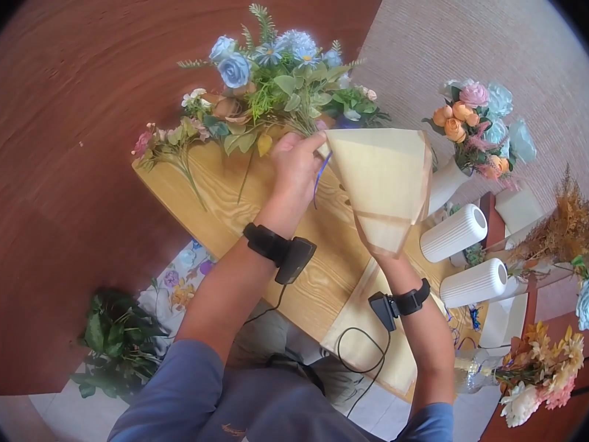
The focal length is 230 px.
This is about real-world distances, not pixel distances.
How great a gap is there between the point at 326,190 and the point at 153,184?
462mm

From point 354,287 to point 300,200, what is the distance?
10.91 inches

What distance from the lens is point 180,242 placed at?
1082 mm

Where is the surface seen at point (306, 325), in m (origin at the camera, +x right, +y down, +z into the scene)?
(0.025, 0.215, 0.432)

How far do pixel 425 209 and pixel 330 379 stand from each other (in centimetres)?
52.2

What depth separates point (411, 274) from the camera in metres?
0.316

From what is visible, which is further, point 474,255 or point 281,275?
point 474,255

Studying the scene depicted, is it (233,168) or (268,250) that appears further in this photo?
(233,168)

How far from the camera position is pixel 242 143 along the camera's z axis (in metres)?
0.335

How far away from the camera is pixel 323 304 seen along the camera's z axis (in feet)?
1.504

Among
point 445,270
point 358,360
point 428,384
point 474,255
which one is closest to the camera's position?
point 428,384

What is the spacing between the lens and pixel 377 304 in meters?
0.333

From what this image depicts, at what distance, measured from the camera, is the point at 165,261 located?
3.427ft

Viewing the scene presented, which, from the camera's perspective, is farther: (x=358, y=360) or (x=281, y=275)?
(x=358, y=360)

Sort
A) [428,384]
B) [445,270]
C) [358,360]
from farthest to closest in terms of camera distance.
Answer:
1. [445,270]
2. [358,360]
3. [428,384]

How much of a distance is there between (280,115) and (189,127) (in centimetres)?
30.2

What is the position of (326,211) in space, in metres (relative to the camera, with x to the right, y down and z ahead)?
(0.079, -0.023, 0.558)

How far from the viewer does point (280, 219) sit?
31.0 centimetres

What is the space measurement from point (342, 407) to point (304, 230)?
19.50 inches

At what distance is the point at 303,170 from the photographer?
31.1 cm

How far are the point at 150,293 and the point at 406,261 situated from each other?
1.181m

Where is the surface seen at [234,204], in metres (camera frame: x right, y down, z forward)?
(-0.140, -0.040, 0.520)

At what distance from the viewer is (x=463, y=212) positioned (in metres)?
0.436
